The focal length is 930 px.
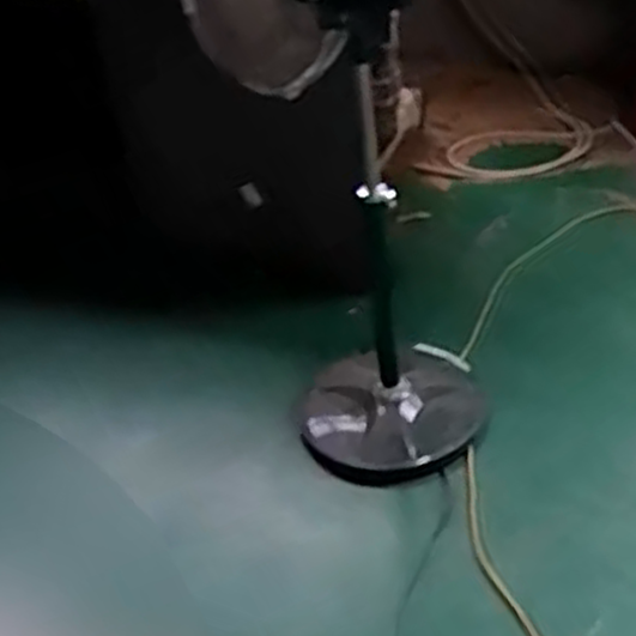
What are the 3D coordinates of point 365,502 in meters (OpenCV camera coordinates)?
(0.103, 0.391, 1.954)

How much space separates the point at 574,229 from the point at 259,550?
4.455 ft

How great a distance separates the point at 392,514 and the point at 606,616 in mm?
492

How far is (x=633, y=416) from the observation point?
2.040 meters

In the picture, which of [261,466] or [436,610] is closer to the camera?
[436,610]

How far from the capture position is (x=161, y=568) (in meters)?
2.063

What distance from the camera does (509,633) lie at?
5.493 ft

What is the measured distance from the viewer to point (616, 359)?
2.195 metres

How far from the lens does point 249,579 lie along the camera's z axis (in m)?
1.942

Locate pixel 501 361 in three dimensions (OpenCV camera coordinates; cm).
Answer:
(44.4, 10.6, 221.4)

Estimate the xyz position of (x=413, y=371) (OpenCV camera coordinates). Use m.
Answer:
(0.229, 0.130, 2.198)

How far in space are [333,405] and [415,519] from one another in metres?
0.431

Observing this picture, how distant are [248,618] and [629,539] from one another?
0.787 metres

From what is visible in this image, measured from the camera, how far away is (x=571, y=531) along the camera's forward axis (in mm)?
1821

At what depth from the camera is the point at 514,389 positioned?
211.7cm

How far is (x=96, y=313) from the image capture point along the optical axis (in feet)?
9.236

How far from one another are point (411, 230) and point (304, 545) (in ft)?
4.194

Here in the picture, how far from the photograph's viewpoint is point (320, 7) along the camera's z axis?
1.546 m

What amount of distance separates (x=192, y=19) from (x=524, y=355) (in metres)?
1.100
